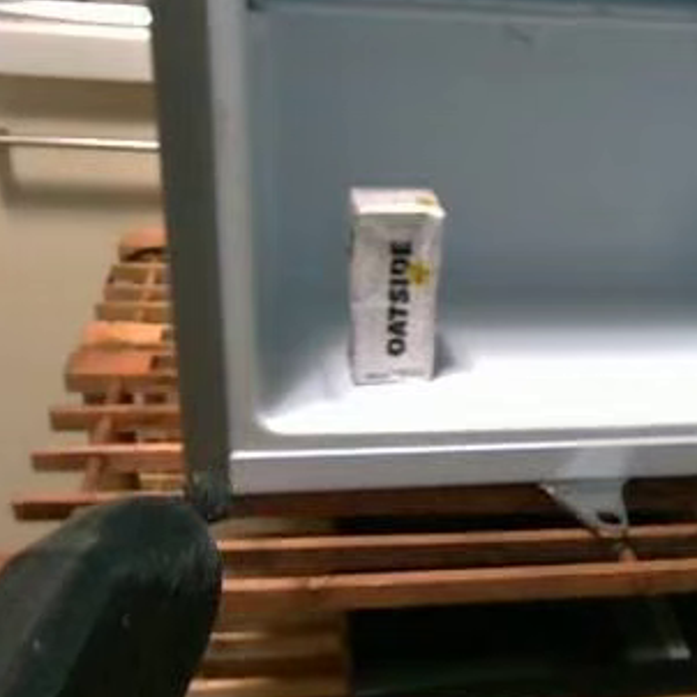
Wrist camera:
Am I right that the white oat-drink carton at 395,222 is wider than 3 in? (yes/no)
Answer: no
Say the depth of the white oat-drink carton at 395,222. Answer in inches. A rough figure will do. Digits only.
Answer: 18
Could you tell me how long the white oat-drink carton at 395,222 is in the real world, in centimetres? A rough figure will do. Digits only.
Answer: 10
